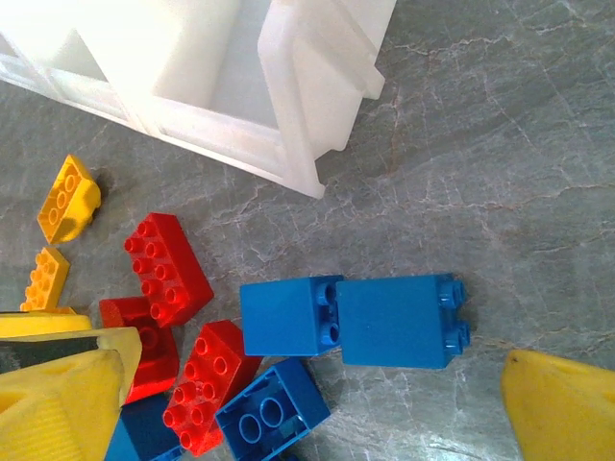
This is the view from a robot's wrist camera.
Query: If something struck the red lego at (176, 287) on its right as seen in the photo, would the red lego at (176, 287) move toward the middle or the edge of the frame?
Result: The edge.
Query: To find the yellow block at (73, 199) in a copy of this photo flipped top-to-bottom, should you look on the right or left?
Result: Left.
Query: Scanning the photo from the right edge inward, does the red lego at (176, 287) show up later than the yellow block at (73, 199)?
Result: No.
